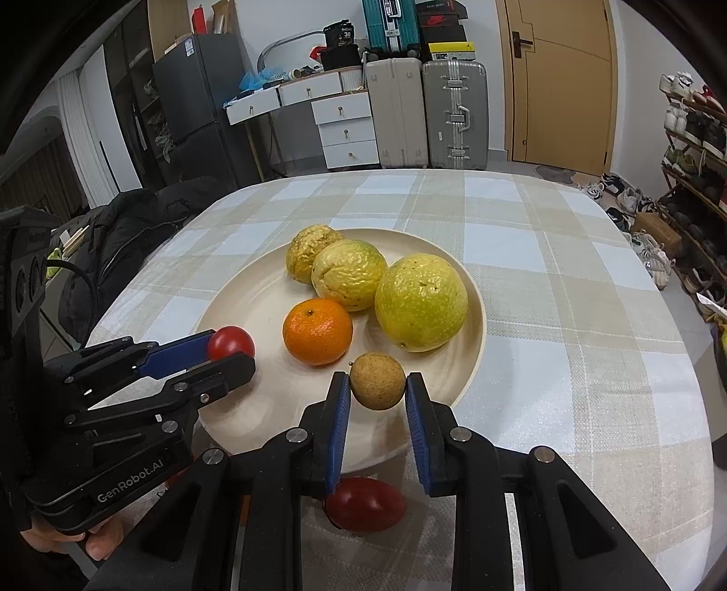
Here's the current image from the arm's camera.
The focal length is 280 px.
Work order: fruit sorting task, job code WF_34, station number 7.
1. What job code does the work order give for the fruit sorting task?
The job code is WF_34.
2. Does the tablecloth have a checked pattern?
Yes, it is checked.
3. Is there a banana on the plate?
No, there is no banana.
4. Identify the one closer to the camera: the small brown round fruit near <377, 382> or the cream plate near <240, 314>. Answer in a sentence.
The closer one is the small brown round fruit.
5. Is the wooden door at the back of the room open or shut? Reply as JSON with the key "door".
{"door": "shut"}
